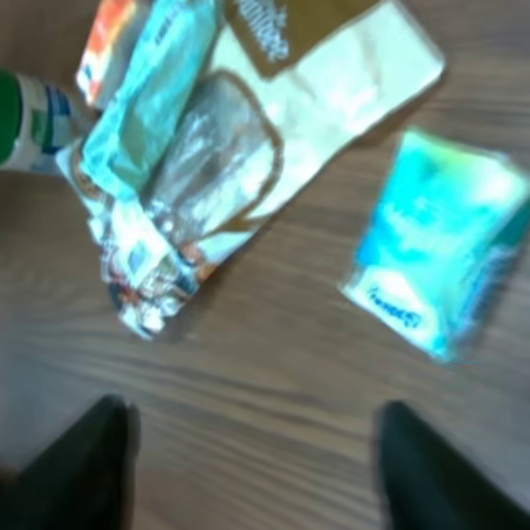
From where this photo was taken, how far away is the teal packet located at (461, 201), in meters? Round it.

0.19 m

Give me the width of the teal packet located at (461, 201), please. Report lengths in meters. Round it.

0.05 m

